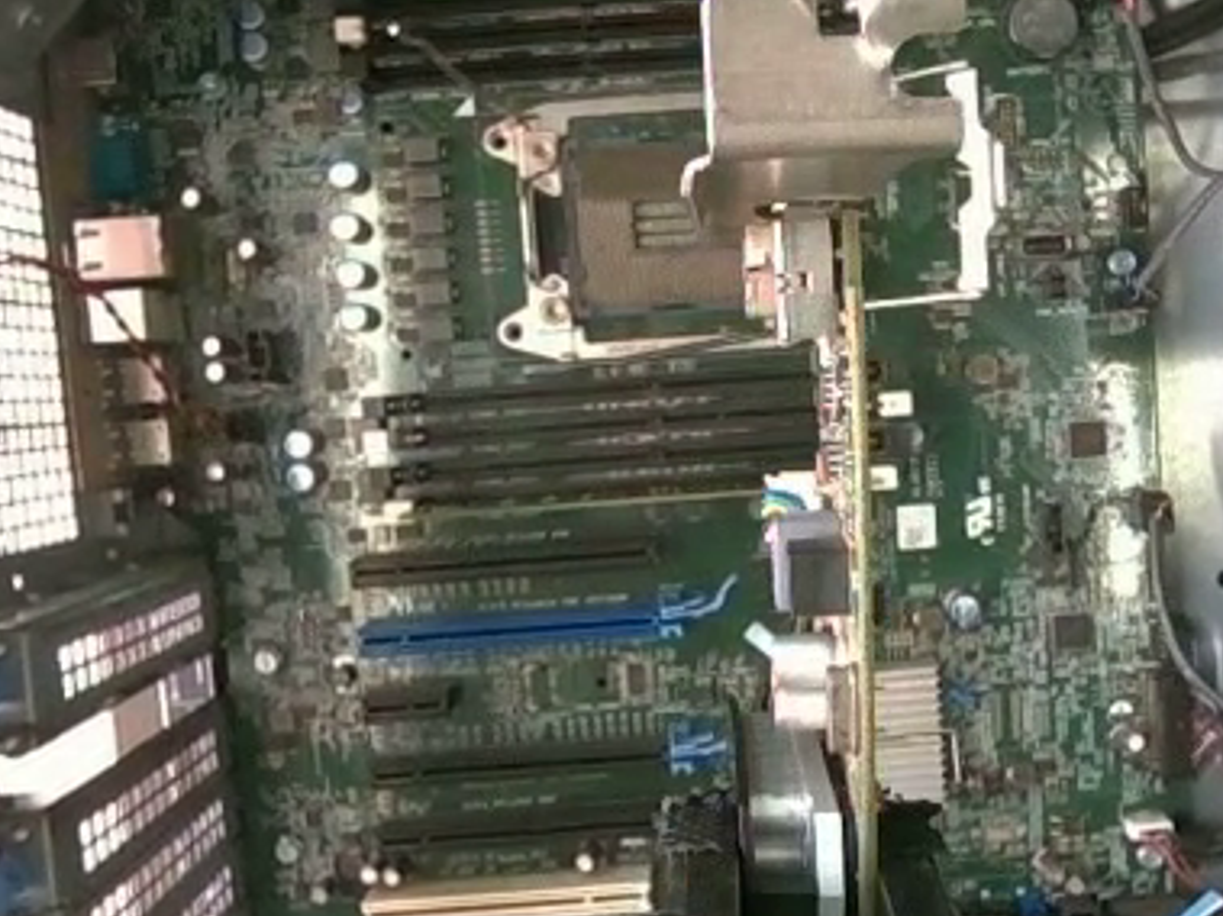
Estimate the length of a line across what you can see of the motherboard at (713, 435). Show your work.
True size ≈ 29.6 cm
Opposite edges: (151, 473), (1149, 406)
Apparent size = √((1149 - 151)² + (473 - 406)²) = 1000 px
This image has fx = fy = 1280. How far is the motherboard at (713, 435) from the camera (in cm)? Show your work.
Depth = focal length × true size / apparent size = 1280 × 29.6 / 1000 = 37.9 cm
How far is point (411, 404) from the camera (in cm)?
36.9
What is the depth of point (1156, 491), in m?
0.380
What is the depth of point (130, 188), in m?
0.363
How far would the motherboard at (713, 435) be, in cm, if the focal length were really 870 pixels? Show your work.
Depth = focal length × true size / apparent size = 870 × 29.6 / 1000 = 25.8 cm
